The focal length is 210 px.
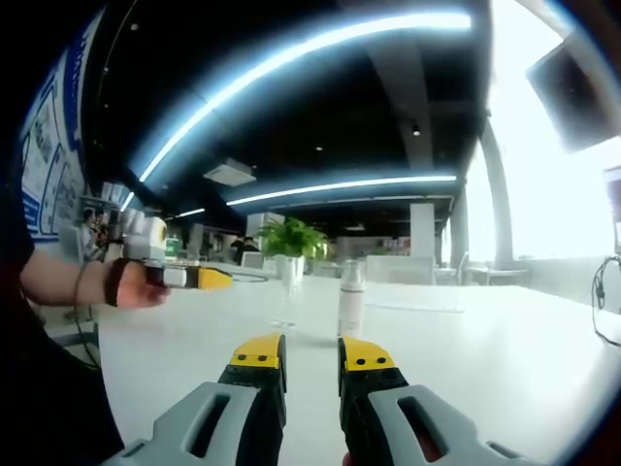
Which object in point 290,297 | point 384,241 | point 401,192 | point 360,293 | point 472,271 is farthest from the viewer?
point 384,241

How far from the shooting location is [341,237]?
5.621m

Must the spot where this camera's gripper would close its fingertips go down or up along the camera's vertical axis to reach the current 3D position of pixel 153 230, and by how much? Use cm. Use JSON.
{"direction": "up", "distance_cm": 7.0}

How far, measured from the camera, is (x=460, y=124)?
2203 millimetres

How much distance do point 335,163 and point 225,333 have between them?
3.793m

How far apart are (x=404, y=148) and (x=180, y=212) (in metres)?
6.132

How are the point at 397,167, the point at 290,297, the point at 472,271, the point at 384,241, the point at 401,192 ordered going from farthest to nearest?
the point at 384,241, the point at 401,192, the point at 397,167, the point at 472,271, the point at 290,297

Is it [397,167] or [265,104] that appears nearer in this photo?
[265,104]

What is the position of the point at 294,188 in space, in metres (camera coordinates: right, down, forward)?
(-0.579, -1.174, 4.568)

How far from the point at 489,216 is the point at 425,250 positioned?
269.8 centimetres

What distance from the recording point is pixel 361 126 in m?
2.672

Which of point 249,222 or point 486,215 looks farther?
point 249,222

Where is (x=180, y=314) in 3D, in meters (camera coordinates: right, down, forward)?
(-0.257, 0.136, 0.300)

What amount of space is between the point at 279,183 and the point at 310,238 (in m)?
3.822

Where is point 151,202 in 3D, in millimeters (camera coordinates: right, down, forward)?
(-4983, -1128, 4523)

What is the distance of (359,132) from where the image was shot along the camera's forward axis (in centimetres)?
279.6

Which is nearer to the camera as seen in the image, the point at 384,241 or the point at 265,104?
the point at 265,104

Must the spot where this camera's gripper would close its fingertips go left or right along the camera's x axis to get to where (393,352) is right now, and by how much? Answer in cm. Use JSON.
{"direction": "right", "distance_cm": 8.7}

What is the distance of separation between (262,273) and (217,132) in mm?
2739

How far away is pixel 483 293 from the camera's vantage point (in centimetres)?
63.2

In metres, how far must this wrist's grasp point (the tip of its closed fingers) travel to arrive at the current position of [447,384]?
0.144

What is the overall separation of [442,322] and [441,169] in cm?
410.5

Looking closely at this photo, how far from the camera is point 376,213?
5645mm

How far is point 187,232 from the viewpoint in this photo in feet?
16.377

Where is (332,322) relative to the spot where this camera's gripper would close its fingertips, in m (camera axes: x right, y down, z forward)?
(0.013, 0.103, 0.247)

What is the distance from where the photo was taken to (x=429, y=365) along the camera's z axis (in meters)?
0.185

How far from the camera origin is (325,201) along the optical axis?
17.114 ft
